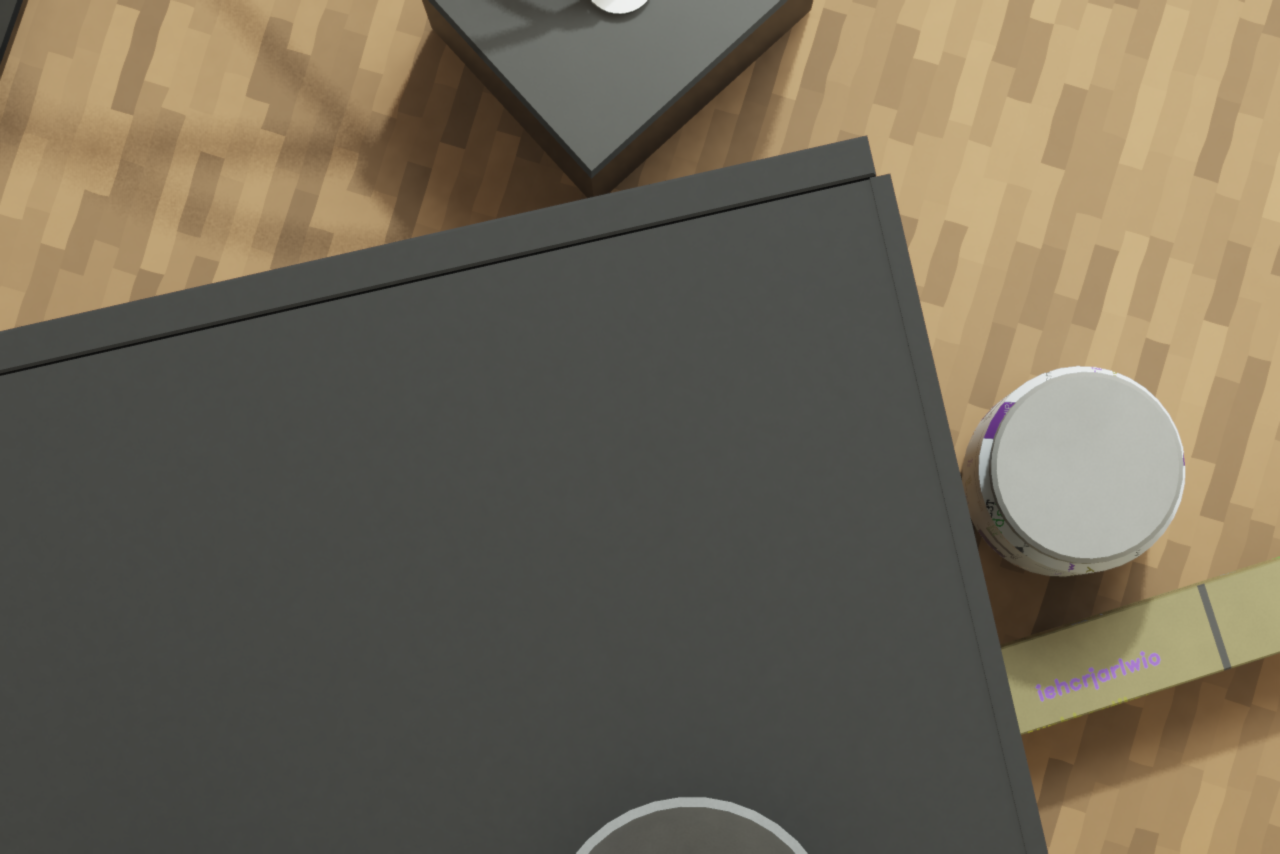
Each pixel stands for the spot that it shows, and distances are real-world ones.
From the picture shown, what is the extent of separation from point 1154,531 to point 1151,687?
0.088 meters

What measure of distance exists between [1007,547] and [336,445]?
378 millimetres

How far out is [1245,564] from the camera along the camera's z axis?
156.8 centimetres

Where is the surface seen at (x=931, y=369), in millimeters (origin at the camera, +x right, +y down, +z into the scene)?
(98, -19, 1229)

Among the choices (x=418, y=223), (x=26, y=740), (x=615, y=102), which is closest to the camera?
(x=26, y=740)

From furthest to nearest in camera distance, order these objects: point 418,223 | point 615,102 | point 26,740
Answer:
point 418,223 → point 615,102 → point 26,740

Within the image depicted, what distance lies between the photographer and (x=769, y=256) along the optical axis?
4.043ft

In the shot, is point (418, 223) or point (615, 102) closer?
point (615, 102)

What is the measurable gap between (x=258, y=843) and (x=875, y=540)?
23.0cm

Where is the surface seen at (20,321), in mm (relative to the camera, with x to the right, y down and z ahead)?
(-267, -45, 1575)

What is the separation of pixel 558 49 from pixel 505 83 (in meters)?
0.026

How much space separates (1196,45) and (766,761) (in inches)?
19.47

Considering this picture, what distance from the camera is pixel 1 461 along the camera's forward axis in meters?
1.229

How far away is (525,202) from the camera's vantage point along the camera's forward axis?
1.578 metres

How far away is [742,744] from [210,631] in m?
0.182

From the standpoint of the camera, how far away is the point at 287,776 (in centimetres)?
122.2

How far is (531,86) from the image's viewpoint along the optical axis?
1.483 meters

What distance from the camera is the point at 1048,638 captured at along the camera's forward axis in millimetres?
1521

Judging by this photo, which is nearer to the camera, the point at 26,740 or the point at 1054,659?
the point at 26,740

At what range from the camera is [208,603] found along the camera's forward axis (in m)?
1.226

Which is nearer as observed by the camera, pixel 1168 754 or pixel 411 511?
pixel 411 511

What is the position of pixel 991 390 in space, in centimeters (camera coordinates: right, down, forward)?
(15.1, -1.6, 157.2)

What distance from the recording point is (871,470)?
1228mm
